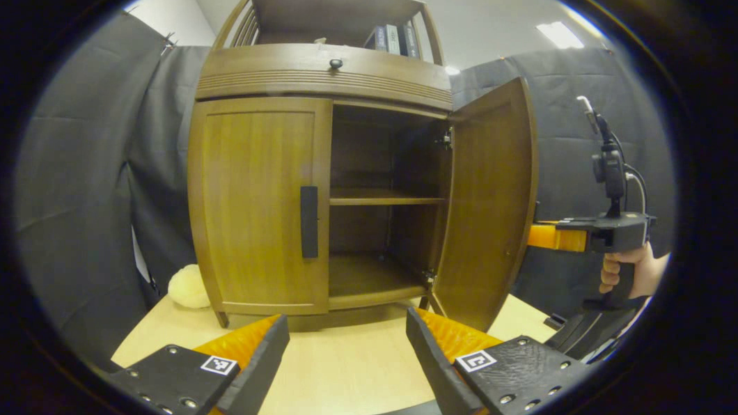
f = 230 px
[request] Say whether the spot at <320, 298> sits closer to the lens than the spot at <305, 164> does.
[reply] no
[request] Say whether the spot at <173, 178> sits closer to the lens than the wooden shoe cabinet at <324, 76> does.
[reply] no
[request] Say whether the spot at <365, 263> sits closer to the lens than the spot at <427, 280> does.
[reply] no
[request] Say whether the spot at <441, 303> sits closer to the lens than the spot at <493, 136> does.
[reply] no
